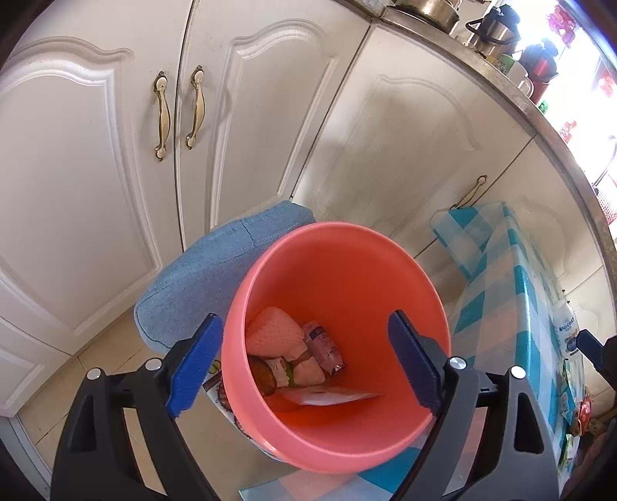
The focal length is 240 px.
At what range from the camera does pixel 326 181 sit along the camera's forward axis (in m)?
0.668

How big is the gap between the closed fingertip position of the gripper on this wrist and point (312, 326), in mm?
260

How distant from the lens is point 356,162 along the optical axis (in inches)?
22.70

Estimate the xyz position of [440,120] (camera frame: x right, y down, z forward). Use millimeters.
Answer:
(289, -280, 384)

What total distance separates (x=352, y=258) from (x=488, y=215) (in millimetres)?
383

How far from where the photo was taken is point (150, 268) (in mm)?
433

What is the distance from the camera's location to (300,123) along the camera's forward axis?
0.491 metres

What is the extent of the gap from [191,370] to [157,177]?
32.5 centimetres

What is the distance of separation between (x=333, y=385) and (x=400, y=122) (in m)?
0.542

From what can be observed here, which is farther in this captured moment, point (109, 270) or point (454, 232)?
point (454, 232)

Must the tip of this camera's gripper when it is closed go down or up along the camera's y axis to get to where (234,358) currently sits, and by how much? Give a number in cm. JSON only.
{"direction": "down", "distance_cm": 2.9}

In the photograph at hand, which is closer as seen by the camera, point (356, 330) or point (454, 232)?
point (356, 330)

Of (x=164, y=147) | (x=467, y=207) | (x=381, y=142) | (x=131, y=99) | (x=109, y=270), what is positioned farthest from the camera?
(x=381, y=142)

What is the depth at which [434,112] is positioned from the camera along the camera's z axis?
38.2 centimetres

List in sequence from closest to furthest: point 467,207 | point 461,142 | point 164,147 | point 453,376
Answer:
1. point 453,376
2. point 164,147
3. point 461,142
4. point 467,207

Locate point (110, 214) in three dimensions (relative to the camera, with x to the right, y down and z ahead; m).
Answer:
(-0.284, -0.056, 0.257)

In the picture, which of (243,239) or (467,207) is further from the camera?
(467,207)

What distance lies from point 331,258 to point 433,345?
0.589 feet

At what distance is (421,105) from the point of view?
39.2 centimetres

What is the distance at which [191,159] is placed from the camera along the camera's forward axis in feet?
1.079

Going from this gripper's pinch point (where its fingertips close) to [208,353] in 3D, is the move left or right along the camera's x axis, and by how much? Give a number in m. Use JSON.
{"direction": "left", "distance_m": 0.043}

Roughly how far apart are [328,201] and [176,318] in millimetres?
589

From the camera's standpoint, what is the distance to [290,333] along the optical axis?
0.323 m

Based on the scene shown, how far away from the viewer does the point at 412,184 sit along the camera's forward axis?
20.20 inches

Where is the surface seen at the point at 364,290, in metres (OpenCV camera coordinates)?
(0.073, 0.047, 0.284)

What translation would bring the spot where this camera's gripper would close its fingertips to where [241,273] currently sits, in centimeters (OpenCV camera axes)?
(-6.0, -1.4, 9.1)

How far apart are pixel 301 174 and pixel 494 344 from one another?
675 millimetres
